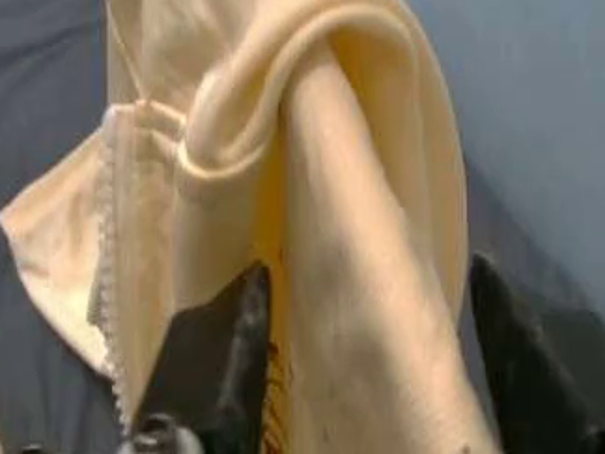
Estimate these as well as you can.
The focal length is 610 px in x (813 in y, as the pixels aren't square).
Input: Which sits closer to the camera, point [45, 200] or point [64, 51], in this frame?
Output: point [45, 200]
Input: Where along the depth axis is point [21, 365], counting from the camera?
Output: approximately 53.8 centimeters
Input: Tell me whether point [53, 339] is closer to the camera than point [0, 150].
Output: yes
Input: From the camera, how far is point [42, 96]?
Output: approximately 70.5 centimeters
